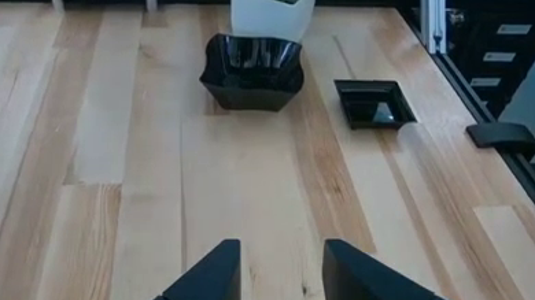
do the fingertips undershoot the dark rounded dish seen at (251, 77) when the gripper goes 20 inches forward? Nope.
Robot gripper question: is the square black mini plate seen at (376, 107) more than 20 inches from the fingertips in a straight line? Nope.
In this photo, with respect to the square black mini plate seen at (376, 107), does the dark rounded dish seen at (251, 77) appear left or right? left
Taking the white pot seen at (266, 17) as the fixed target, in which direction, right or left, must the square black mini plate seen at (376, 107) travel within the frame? left
